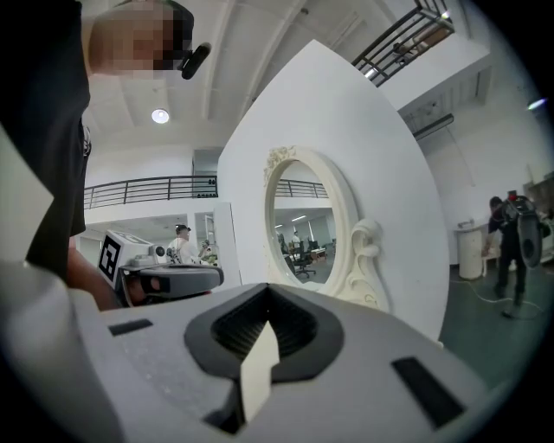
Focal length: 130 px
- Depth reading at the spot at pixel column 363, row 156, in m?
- 0.29 meters.
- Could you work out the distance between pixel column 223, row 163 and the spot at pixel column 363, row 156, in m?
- 2.77 meters.
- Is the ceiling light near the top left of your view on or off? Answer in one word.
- On
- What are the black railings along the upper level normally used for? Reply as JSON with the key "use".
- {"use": "keeping people from falling off the upper level"}
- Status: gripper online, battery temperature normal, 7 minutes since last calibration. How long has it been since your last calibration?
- 7 minutes.
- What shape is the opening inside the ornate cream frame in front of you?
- An oval.
